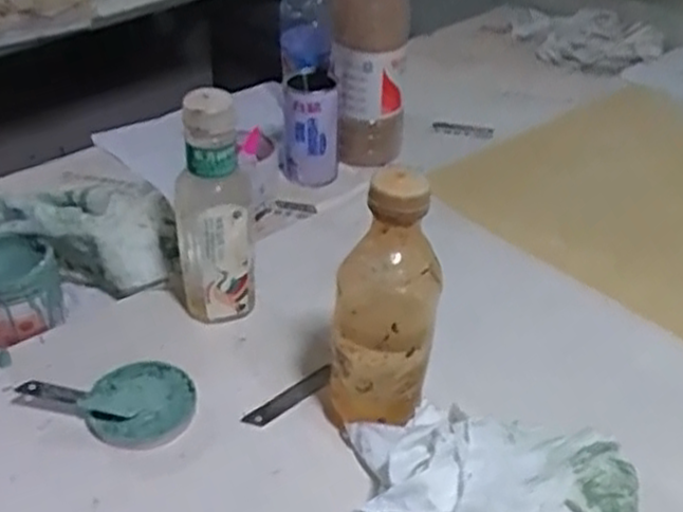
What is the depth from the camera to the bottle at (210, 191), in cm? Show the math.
Edge pixels: (208, 86), (217, 322)
Actual size parallel to the image plane ≈ 19.7 cm
Apparent size = √((217 − 208)² + (322 − 86)²) = 236 px
Focal length ≈ 800 px
Depth = focal length × actual size ÷ apparent size = 800 × 19.7 ÷ 236 = 66.8 cm
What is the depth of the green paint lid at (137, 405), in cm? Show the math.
Edge pixels: (77, 405), (196, 405)
Actual size parallel to the image plane ≈ 9.3 cm
Apparent size = 196 − 77 = 119 px
Depth = focal length × actual size ÷ apparent size = 800 × 9.3 ÷ 119 = 62.5 cm
